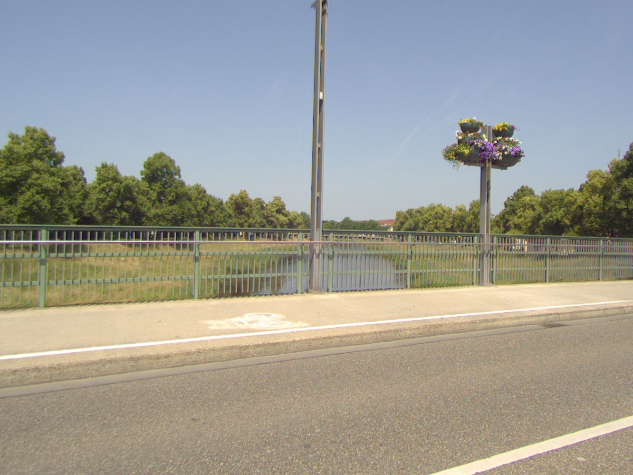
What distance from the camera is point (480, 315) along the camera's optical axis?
7674 mm

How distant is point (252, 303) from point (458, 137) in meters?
6.76

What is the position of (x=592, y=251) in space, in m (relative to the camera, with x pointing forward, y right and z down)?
(14.27, 8.38, 0.39)

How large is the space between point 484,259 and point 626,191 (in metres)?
69.3

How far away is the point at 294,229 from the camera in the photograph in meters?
9.64

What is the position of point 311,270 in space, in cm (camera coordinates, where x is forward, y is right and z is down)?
(976, -11, 66)

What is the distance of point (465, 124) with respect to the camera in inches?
460

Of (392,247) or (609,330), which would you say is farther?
(392,247)

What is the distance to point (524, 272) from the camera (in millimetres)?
12886

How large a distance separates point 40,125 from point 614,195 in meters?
83.5

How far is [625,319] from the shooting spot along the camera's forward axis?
324 inches

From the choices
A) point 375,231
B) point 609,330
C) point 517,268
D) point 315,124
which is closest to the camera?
point 609,330

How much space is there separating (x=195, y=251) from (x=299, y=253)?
2151 mm

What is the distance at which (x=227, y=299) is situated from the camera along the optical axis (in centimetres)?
869

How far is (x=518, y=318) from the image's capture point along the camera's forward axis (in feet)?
26.3

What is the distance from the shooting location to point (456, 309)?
8.14 m

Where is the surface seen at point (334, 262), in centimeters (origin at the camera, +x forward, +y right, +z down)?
(1004, 40, 51)

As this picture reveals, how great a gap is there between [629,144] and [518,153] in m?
68.2

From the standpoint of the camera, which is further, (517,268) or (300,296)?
(517,268)

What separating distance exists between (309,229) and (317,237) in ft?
0.81

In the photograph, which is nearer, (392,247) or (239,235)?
(239,235)

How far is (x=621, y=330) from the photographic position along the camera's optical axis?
24.1ft

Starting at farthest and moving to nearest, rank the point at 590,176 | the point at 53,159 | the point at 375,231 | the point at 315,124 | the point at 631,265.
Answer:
the point at 590,176 > the point at 53,159 > the point at 631,265 > the point at 375,231 > the point at 315,124
